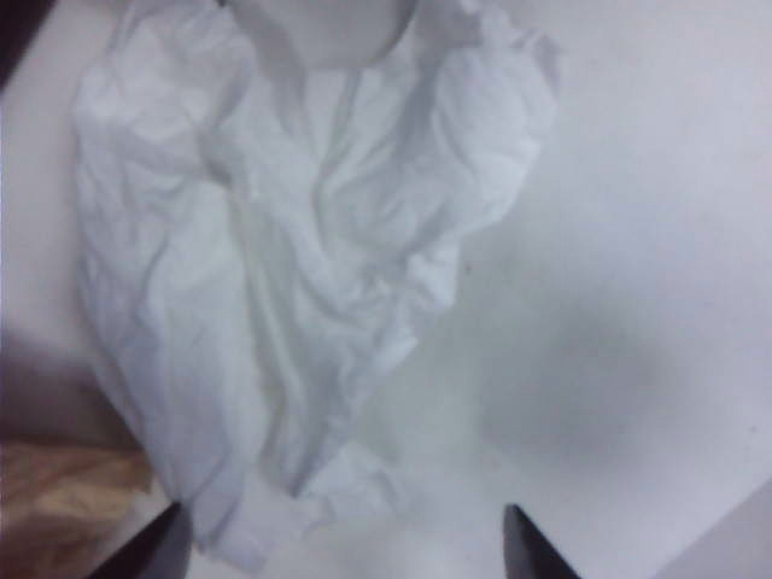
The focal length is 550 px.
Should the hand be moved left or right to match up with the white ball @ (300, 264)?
left
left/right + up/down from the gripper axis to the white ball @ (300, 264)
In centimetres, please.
left: 1.1 and up: 2.9
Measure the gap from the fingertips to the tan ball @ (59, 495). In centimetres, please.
7.1
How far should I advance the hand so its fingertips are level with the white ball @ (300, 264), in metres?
0.037
